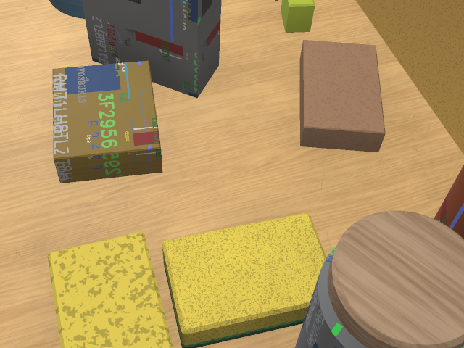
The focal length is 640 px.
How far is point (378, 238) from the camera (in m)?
0.259
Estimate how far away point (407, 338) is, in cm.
23.4
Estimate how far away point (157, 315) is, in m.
0.354
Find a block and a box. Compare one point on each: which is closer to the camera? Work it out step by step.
Block: pixel (297, 15), depth ~ 52.8 cm
Box: pixel (340, 96), depth ~ 47.0 cm
Compare the depths: 47.0 < 52.8
Closer: box
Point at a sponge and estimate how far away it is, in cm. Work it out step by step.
Position in the image: (243, 278)
Edges: (237, 226), (260, 333)
Size in the image = sqrt((260 - 237)**2 + (333 - 226)**2) = 109 px
Actual size ~ 6.5 cm
Distance = focal length * actual size / size in the image = 640 * 6.5 / 109 = 38.2 cm
